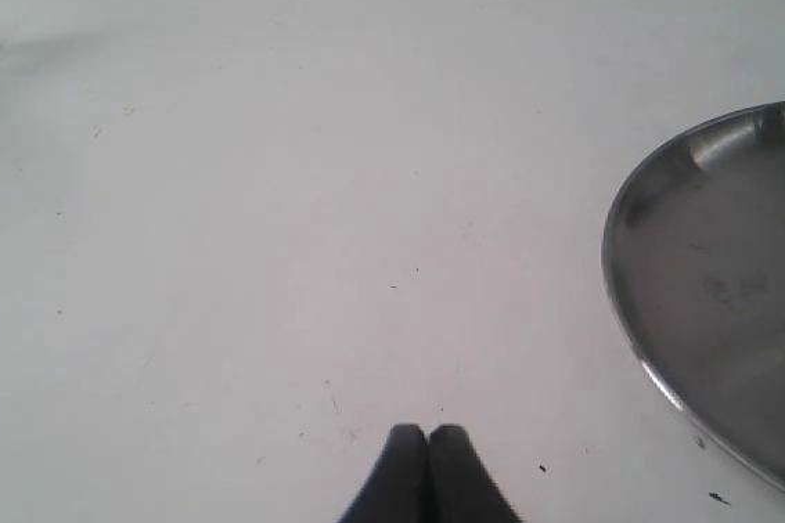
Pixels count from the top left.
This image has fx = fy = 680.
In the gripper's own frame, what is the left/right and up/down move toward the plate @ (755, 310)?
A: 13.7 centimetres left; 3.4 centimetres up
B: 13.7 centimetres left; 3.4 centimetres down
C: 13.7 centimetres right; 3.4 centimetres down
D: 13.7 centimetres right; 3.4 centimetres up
C
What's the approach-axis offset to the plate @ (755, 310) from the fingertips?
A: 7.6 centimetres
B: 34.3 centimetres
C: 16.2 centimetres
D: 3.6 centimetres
C
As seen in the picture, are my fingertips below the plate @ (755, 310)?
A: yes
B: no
A
